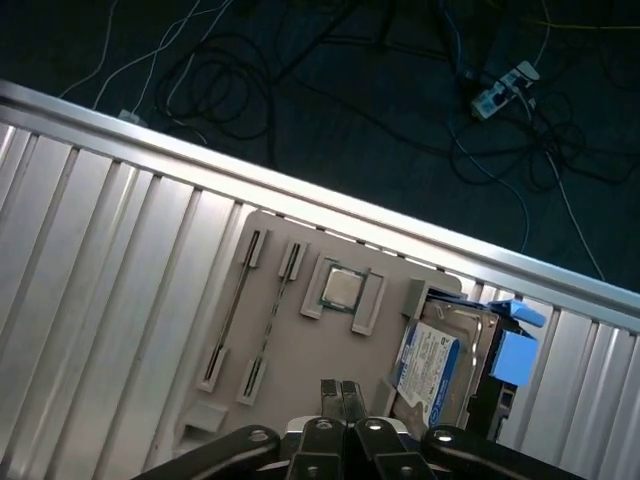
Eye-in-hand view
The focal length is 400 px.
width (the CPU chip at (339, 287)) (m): 0.033
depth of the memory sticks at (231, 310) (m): 0.346
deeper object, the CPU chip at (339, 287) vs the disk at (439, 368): CPU chip
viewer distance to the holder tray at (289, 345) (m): 0.355
